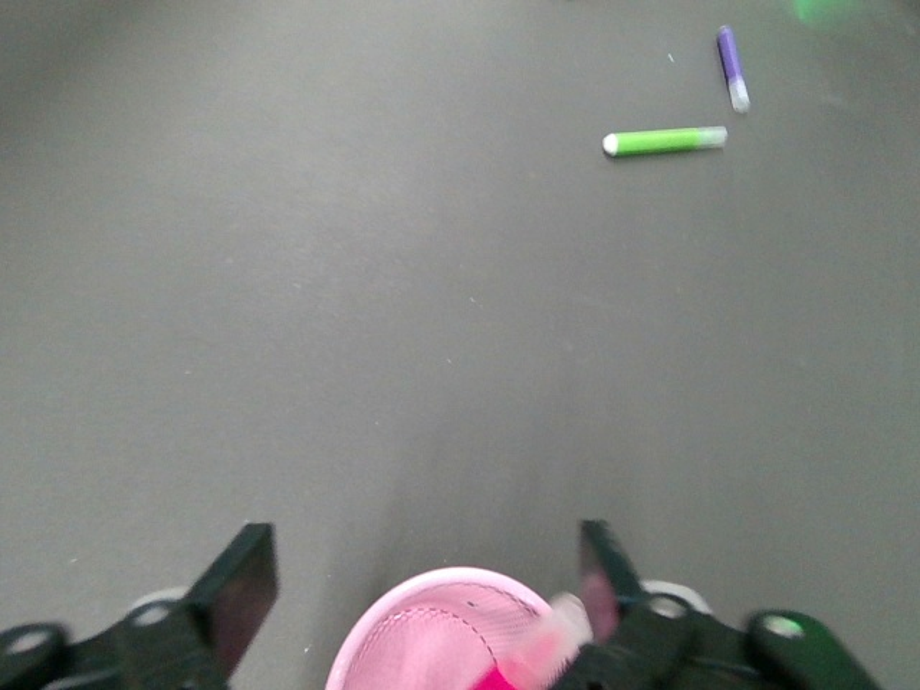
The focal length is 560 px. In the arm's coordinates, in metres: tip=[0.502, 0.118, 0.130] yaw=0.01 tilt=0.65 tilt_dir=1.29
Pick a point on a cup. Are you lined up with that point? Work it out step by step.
Cup: pixel (446, 634)
Where the gripper would land if lowered straight down: (407, 589)
Gap right in the picture ≈ 0.026 m
Gap up in the picture ≈ -0.012 m
Picture right, in the arm's axes = (cos(yaw), sin(yaw)) = (cos(0.01), sin(0.01)) = (1.000, 0.010)
Picture up, in the arm's axes = (-sin(yaw), cos(yaw)) = (-0.010, 1.000)
Move = gap right × picture right + gap up × picture up = 0.026 × (1.000, 0.010) + (-0.012) × (-0.010, 1.000) = (0.026, -0.012) m
Goal = tip + move = (0.502, 0.118) + (0.026, -0.012) = (0.528, 0.106) m
Distance to move = √(0.026² + (-0.012)²) = 0.029 m
Lined up (within 0.02 m)? 0.029 ≥ 0.02, so no
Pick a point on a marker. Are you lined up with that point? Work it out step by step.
Marker: pixel (539, 654)
Where the gripper would land if lowered straight down: (407, 589)
Gap right in the picture ≈ 0.047 m
Gap up in the picture ≈ -0.023 m
Picture right, in the arm's axes = (cos(yaw), sin(yaw)) = (cos(0.01), sin(0.01)) = (1.000, 0.010)
Picture up, in the arm's axes = (-sin(yaw), cos(yaw)) = (-0.010, 1.000)
Move = gap right × picture right + gap up × picture up = 0.047 × (1.000, 0.010) + (-0.023) × (-0.010, 1.000) = (0.047, -0.023) m
Goal = tip + move = (0.502, 0.118) + (0.047, -0.023) = (0.549, 0.095) m
Distance to move = √(0.047² + (-0.023)²) = 0.052 m
Lined up (within 0.02 m)? 0.052 ≥ 0.02, so no
